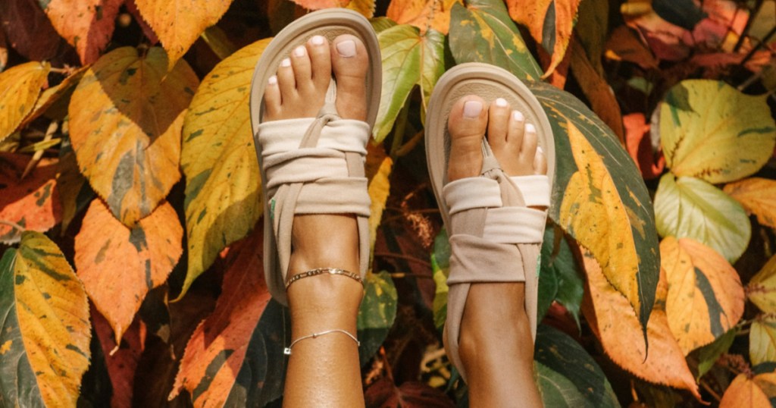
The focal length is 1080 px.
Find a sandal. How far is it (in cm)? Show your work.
Position in the image: (489, 198)
Endpoints: (463, 378), (482, 65)
Size in pixels = sqrt((482 - 463)**2 + (378 - 65)**2) = 314 px
True size ~ 24.9 cm
Distance from the camera = focal length * true size / size in pixels = 1080 * 24.9 / 314 = 85.6 cm
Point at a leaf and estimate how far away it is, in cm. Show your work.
Position in the image: (220, 162)
Endpoints: (179, 297), (234, 53)
Size in pixels = sqrt((234 - 179)**2 + (297 - 53)**2) = 250 px
True size ~ 19.0 cm
Distance from the camera = focal length * true size / size in pixels = 1080 * 19.0 / 250 = 82.1 cm
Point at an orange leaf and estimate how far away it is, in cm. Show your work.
Position in the image: (226, 327)
Endpoints: (195, 406), (262, 228)
Size in pixels = sqrt((262 - 195)**2 + (406 - 228)**2) = 190 px
True size ~ 14.7 cm
Distance from the camera = focal length * true size / size in pixels = 1080 * 14.7 / 190 = 83.6 cm
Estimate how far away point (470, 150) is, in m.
0.887
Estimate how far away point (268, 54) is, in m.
0.855
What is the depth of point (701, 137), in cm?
96.7
